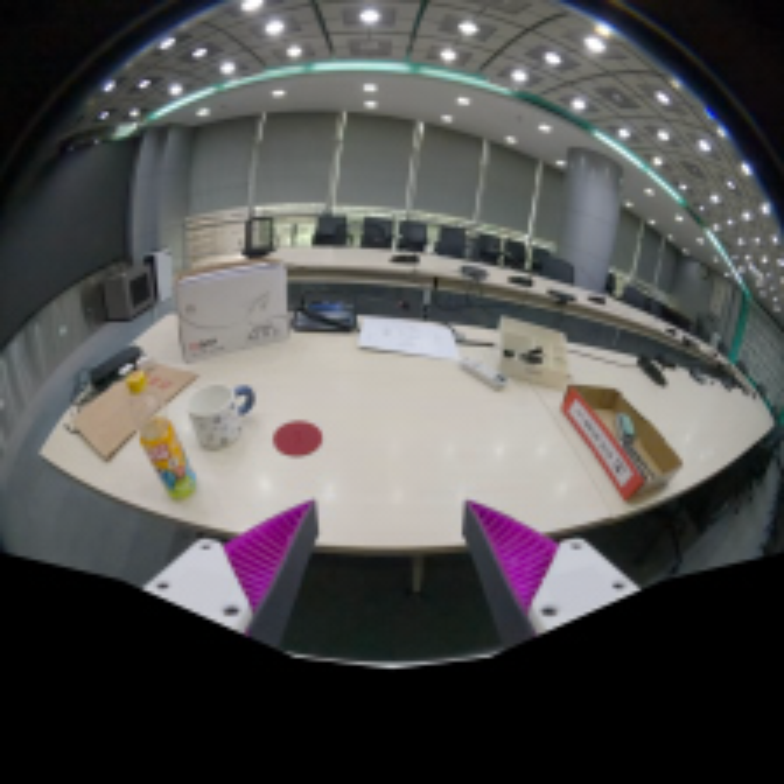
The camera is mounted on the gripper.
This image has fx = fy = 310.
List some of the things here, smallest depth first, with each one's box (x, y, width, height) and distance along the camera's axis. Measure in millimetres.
1. yellow drink bottle: [126, 371, 70, 129], 298 mm
2. white mug: [189, 385, 67, 67], 441 mm
3. red round coaster: [273, 420, 49, 35], 529 mm
4. red cardboard box: [564, 385, 118, 115], 596 mm
5. white cardboard box: [175, 262, 115, 98], 710 mm
6. white paper sheet: [360, 315, 98, 45], 921 mm
7. black office chair: [539, 256, 35, 28], 3118 mm
8. black office chair: [360, 217, 32, 31], 4215 mm
9. black office chair: [312, 214, 38, 31], 4260 mm
10. black office chair: [396, 220, 31, 32], 4691 mm
11. black office chair: [434, 228, 32, 31], 4790 mm
12. black office chair: [476, 234, 24, 32], 4945 mm
13. black office chair: [504, 238, 24, 32], 5227 mm
14. black office chair: [532, 248, 18, 25], 5344 mm

